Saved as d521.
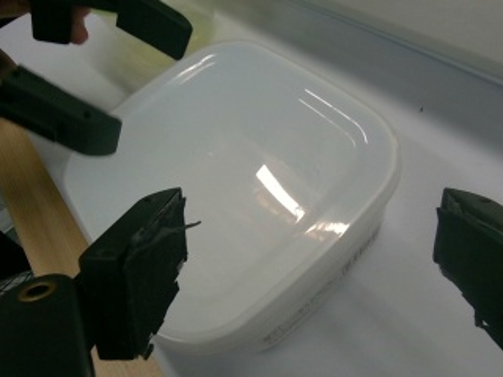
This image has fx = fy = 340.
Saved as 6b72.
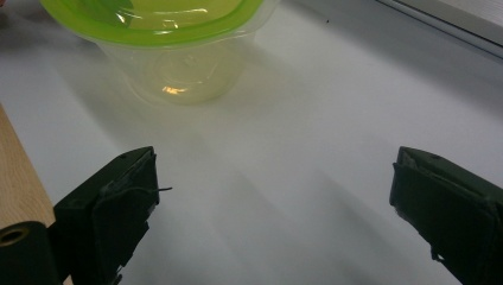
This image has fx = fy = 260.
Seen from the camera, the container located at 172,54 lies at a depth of 178 mm.
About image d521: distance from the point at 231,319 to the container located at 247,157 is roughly 97 mm
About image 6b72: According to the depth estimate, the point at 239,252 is 116 mm from the camera.
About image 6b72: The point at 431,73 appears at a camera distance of 154 mm.
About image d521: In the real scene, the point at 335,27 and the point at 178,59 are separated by 130 mm, point to point.
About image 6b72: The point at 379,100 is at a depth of 148 mm.
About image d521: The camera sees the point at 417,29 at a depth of 212 mm.
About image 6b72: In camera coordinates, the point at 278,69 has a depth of 164 mm.
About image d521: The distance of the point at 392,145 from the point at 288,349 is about 124 mm.
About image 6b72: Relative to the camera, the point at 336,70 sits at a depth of 160 mm.
